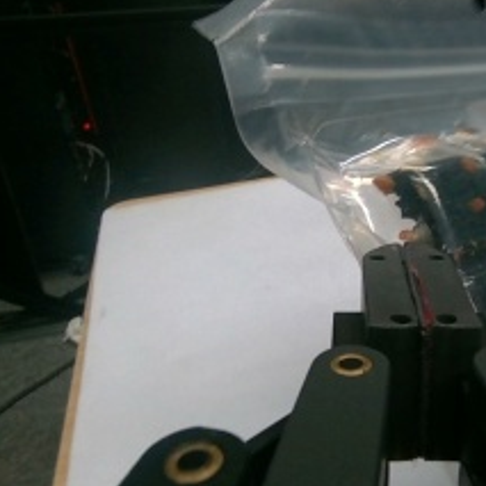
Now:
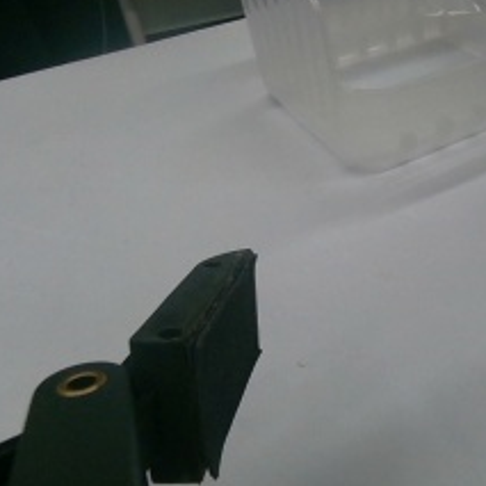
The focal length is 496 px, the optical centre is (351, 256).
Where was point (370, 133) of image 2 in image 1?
out of view
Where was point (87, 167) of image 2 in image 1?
[339, 252]
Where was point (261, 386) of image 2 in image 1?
out of view
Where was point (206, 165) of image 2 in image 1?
hidden
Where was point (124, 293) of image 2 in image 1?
hidden
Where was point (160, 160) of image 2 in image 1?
hidden
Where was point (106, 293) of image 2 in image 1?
hidden
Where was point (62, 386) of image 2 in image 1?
on the gripper
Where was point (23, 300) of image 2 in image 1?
[313, 340]
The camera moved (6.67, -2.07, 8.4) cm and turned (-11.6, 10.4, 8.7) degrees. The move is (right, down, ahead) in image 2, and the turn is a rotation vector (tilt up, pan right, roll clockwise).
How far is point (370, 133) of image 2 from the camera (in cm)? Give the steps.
Same point in image 1: out of view, so can't triangulate
Estimated depth ≈ 24.6 cm
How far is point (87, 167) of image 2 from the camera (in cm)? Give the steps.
Same point in image 1: (339, 252)
Lens distortion: small
Without the rotation = (339, 252) rotated by (11.6, -10.4, -8.7) degrees = (238, 158)
Shift in x = 238 - 87 = 151 px
Pixels from centre = 238 - 351 = -113 px
Depth = (focal length · move right - pixels from centre · move ahead) / shift = (496 · 6.67 - (-113) · 8.4) / 151 = (3308.32 - (-949.2)) / 151 = 4257.52 / 151 = 28.2 cm
